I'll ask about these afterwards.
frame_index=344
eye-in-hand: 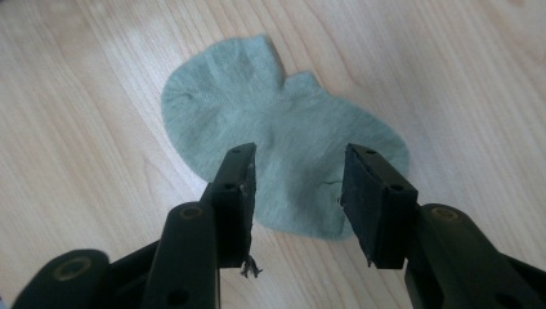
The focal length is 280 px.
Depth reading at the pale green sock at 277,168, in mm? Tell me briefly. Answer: About 160 millimeters from the camera.
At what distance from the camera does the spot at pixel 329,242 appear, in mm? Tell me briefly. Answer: 165 millimeters from the camera.
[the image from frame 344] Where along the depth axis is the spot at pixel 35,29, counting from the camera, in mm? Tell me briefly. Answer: 158 millimeters.
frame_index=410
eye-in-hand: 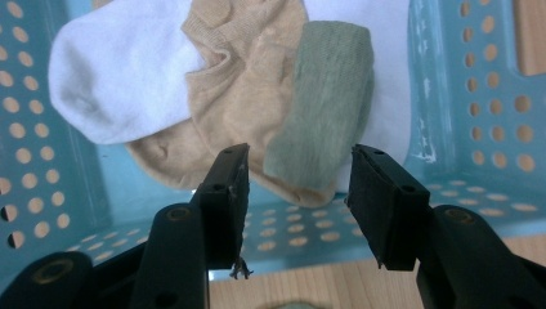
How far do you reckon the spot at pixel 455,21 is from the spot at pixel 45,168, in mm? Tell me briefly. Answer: It's about 270 millimeters.
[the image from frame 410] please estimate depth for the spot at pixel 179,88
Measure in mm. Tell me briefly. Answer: I'd estimate 175 millimeters.
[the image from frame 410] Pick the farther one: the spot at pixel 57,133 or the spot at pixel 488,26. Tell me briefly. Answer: That would be the spot at pixel 57,133.
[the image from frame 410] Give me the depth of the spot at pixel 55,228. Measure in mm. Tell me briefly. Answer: Depth: 174 millimeters.
